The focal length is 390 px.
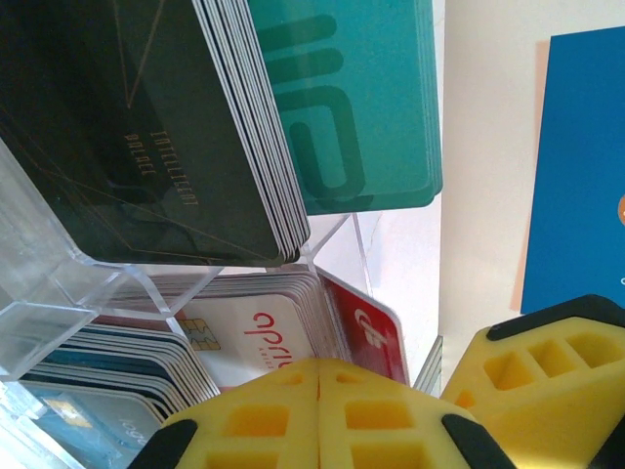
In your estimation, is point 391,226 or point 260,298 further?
point 391,226

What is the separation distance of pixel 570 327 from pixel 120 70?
4.90 inches

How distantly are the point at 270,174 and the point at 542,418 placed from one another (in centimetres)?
9.3

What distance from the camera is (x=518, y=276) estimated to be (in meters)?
0.621

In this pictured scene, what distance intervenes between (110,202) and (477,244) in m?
0.642

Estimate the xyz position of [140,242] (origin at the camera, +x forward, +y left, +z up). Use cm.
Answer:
(8.1, 3.6, -0.2)

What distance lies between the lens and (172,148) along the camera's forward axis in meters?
0.063

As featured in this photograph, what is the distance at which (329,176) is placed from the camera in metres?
0.081

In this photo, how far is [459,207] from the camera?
0.629 meters

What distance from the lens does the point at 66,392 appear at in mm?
80

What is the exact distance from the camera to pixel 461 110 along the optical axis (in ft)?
1.908

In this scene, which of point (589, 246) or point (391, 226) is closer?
point (391, 226)

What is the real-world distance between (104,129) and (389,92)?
0.161 feet

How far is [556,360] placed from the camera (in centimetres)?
10.4

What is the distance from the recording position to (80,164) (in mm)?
72

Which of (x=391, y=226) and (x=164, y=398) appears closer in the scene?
(x=164, y=398)

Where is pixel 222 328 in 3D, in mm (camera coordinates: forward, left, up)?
(86, 20, -21)

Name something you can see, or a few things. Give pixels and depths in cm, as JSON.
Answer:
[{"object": "red card", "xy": [376, 327], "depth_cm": 8.1}]
